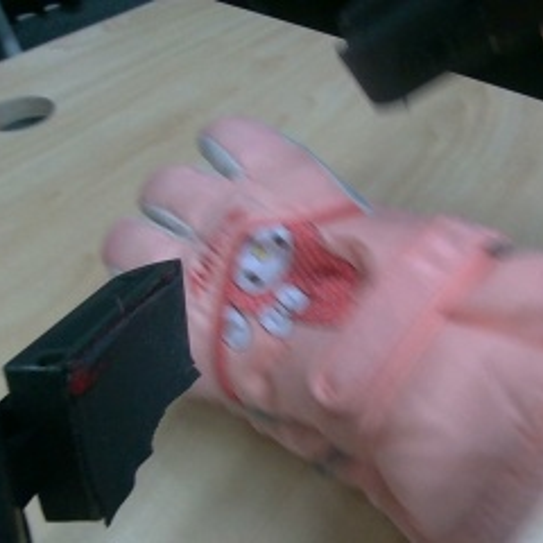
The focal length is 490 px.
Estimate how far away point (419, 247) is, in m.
0.154
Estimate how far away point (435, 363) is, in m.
0.136
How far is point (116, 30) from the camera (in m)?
0.464
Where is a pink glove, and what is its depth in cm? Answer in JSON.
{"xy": [390, 333], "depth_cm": 14.2}
